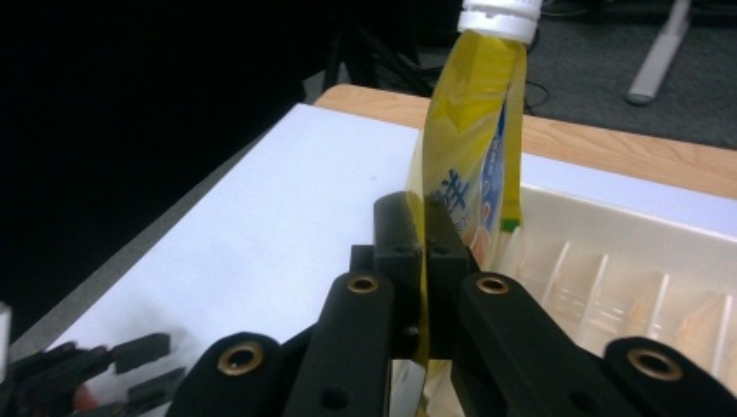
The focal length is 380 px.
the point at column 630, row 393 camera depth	0.051 metres
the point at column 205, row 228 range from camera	0.423 metres
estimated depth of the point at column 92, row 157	0.811 metres
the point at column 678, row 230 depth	0.190 metres
